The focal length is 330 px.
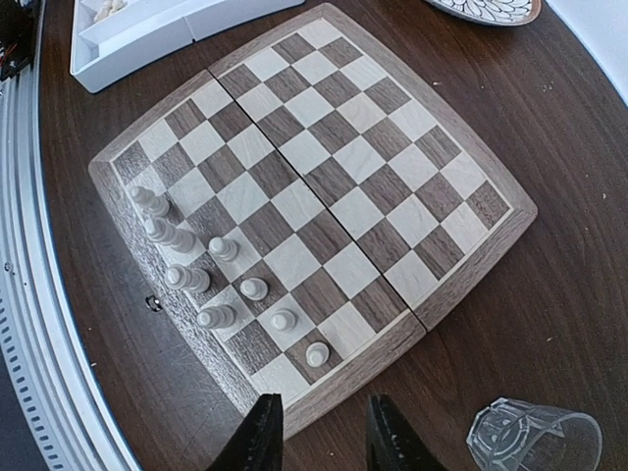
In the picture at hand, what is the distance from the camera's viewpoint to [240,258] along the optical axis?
0.234 meters

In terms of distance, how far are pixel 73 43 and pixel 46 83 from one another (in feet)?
0.282

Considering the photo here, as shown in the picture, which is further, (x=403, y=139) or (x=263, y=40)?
(x=263, y=40)

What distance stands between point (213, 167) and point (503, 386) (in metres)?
0.302

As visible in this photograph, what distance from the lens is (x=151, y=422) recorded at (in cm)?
23.0

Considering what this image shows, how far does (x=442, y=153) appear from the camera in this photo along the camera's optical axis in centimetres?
25.0

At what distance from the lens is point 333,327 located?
0.223 m

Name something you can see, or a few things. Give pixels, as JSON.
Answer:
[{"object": "glass", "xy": [535, 432]}]

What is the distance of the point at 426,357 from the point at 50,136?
0.447m

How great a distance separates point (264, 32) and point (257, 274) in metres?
0.251

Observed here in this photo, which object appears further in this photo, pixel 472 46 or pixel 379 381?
pixel 472 46

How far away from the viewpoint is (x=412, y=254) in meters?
0.233

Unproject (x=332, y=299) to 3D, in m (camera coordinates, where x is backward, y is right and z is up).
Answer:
(-0.227, 0.009, -0.046)

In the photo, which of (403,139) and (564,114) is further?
(564,114)

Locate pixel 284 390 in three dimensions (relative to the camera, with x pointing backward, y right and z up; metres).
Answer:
(-0.215, -0.024, -0.109)

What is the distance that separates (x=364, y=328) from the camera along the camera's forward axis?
223 millimetres

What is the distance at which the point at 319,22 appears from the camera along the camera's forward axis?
0.914 feet

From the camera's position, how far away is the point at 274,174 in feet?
0.805
